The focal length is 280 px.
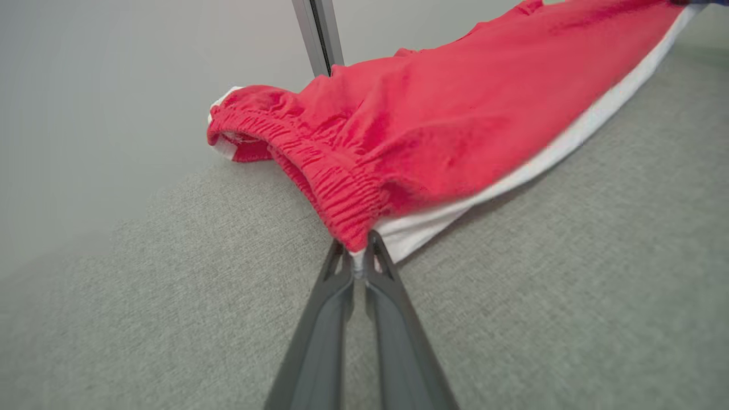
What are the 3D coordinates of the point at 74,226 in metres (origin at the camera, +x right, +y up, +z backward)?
(-0.501, -0.015, -0.466)

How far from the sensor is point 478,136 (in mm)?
145

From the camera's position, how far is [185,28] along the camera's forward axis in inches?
15.17

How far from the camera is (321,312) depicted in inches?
2.76

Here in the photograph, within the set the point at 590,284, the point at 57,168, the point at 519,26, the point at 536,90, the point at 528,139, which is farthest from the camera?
the point at 57,168

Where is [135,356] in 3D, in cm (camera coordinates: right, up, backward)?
(-10.5, -6.4, -12.5)

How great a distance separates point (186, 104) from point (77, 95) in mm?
137

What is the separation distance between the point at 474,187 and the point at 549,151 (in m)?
0.05

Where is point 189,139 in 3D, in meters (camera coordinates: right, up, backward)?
(-0.302, 0.138, -0.482)

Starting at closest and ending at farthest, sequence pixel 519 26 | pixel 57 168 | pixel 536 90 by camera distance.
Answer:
1. pixel 536 90
2. pixel 519 26
3. pixel 57 168

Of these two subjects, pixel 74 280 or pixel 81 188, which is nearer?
pixel 74 280

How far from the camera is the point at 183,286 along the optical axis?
0.15m

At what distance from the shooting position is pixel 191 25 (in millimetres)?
388

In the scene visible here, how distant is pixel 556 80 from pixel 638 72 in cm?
6.0

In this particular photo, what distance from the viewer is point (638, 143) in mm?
149

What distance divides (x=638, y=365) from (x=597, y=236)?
0.174 ft

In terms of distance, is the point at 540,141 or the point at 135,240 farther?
the point at 135,240

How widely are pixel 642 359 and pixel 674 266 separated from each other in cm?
4.5

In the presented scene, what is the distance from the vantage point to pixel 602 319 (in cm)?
10.1

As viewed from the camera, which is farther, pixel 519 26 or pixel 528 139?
pixel 519 26

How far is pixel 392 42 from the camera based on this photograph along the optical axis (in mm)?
563

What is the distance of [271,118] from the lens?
6.36 inches

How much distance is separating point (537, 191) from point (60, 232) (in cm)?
69.0
